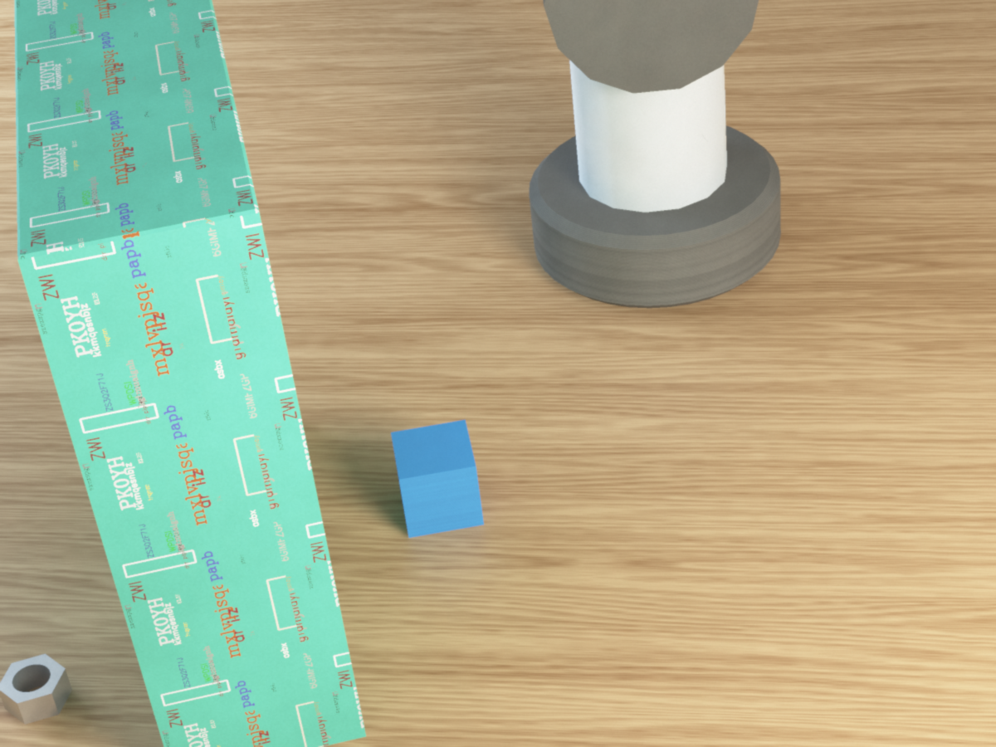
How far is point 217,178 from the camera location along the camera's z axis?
0.479 m

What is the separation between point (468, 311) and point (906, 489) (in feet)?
0.671

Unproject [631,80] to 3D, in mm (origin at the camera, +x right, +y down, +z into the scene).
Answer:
(50, -110, 697)

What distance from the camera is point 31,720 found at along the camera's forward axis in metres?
0.599

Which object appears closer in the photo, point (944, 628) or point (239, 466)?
point (239, 466)

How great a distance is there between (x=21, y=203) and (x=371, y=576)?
213 millimetres

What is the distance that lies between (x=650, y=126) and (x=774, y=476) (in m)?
0.153

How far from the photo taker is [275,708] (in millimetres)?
564

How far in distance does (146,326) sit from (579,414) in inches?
10.12

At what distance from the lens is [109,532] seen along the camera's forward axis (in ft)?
1.680

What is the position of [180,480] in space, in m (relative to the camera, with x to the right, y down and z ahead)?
(-0.087, 0.029, 0.507)

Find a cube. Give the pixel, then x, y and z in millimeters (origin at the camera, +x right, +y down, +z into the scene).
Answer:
(437, 478), at (-21, 36, 641)

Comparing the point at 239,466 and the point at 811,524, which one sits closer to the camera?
the point at 239,466

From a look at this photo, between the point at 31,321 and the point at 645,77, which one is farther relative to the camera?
the point at 31,321

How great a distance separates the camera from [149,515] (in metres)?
0.512

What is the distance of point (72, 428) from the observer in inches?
19.29

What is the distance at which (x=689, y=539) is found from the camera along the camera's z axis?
2.097 ft

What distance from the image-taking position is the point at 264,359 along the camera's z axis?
19.31 inches
